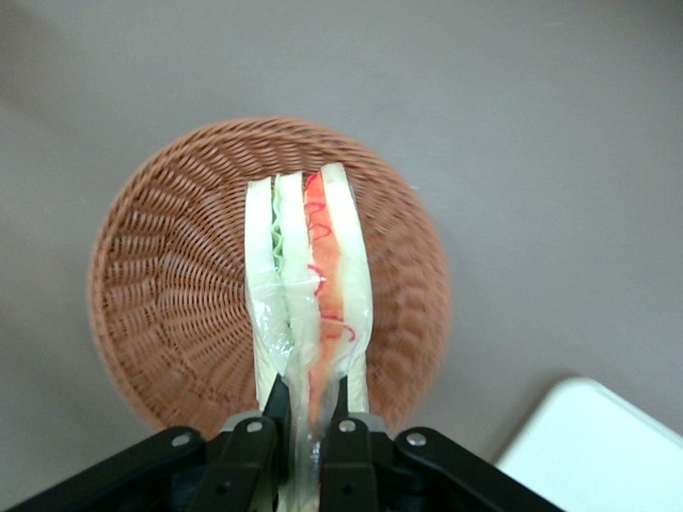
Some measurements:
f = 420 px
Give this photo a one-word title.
Sandwich
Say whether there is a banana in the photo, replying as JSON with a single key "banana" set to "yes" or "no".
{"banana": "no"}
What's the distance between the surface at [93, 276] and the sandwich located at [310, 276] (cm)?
27.1 cm
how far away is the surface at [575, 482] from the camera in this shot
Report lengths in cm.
39.1 cm
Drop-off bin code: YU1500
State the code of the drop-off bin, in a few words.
Bin code YU1500
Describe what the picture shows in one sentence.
A black gripper holds a clear-wrapped sandwich over a round brown wicker basket on a plain grey surface, with part of a white object at the lower right.
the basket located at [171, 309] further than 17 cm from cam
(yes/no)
Yes
